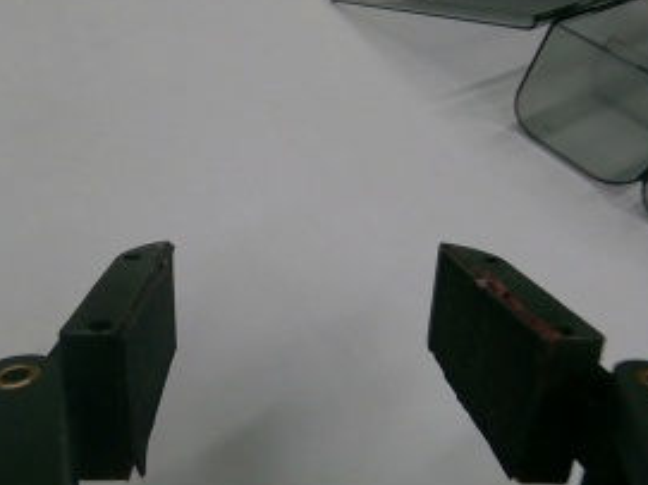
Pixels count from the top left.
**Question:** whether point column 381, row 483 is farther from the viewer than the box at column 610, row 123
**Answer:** nope

